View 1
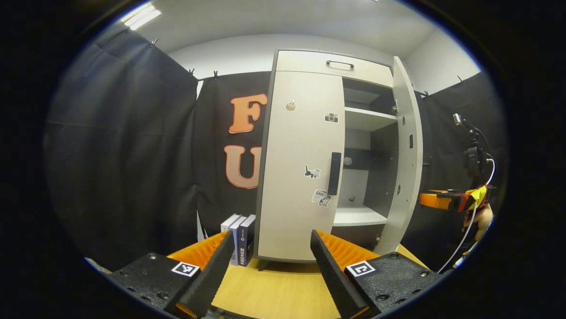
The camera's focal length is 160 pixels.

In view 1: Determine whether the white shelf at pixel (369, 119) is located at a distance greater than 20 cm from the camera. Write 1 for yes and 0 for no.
1
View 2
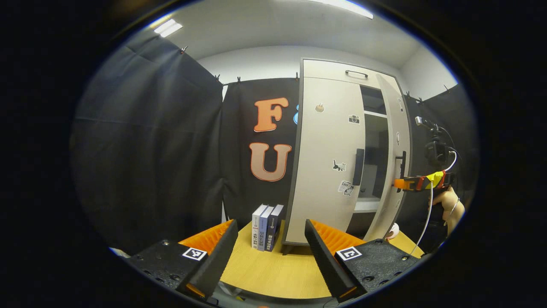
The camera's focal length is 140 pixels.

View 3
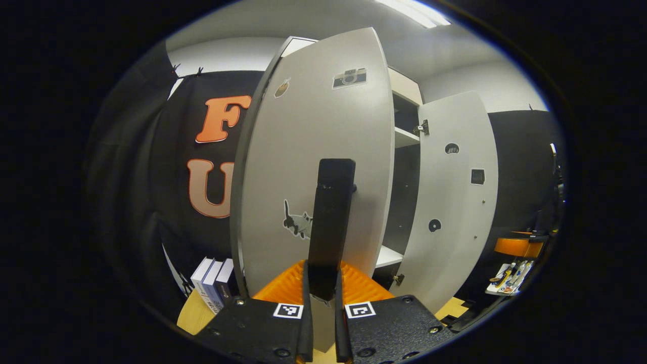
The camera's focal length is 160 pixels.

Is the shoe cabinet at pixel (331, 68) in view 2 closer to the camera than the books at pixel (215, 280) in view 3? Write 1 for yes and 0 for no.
0
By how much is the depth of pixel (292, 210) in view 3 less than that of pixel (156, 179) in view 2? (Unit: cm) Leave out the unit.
34.0
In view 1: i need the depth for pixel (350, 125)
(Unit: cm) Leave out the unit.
70.2
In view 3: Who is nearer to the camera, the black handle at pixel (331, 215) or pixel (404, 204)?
black handle at pixel (331, 215)
